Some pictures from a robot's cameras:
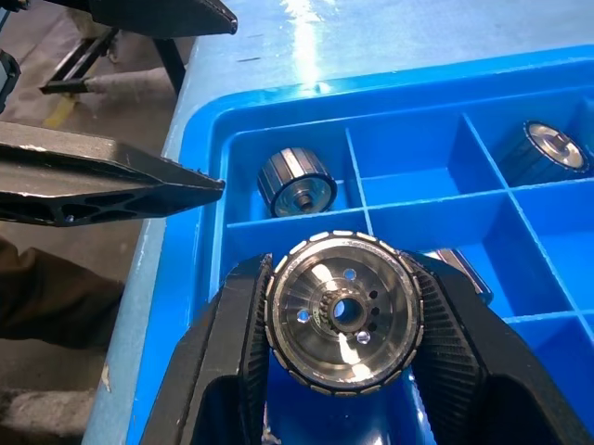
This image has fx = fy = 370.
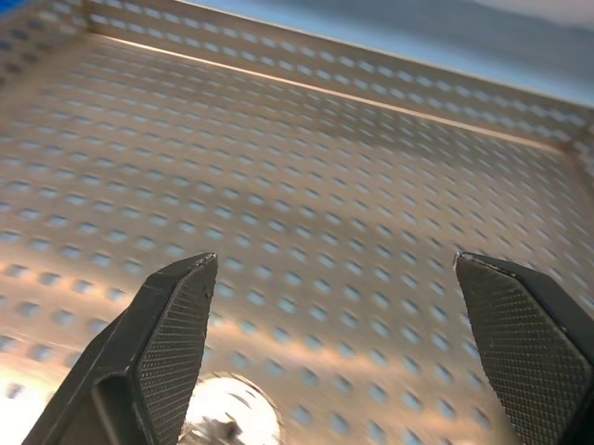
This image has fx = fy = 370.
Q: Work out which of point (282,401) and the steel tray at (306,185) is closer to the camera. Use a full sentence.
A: Of point (282,401) and the steel tray at (306,185), the camera is closer to point (282,401).
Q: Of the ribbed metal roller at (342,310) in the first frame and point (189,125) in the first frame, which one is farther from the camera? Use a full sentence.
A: Seen from the camera, of point (189,125) in the first frame and the ribbed metal roller at (342,310) in the first frame the further one is point (189,125) in the first frame.
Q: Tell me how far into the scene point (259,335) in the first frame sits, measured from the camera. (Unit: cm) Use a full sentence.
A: From the lens, point (259,335) in the first frame is about 7.4 centimetres away.
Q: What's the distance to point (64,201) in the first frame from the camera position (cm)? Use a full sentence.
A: The depth of point (64,201) in the first frame is 9.0 centimetres.
